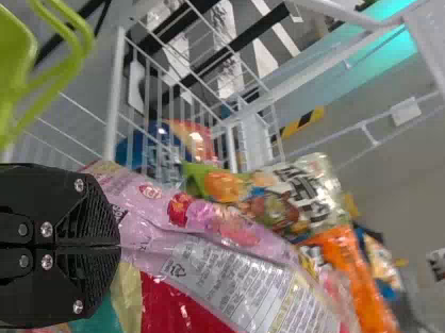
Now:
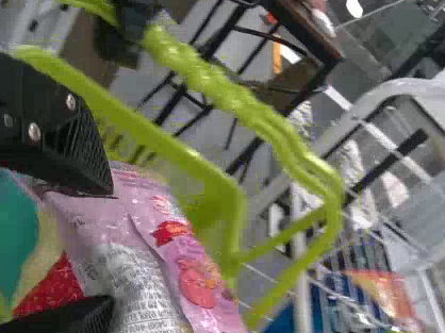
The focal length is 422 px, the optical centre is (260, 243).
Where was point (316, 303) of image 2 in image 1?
[139, 144]
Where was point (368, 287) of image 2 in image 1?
[182, 136]
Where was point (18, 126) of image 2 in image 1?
out of view
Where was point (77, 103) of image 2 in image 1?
out of view
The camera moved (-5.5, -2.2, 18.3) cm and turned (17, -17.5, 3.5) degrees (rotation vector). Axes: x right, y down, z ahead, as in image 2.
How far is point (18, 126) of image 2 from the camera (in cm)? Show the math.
In image 1: out of view, so can't triangulate
Depth by eye ≈ 10.9 cm
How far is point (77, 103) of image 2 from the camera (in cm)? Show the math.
In image 1: out of view, so can't triangulate
Depth by eye ≈ 13.3 cm
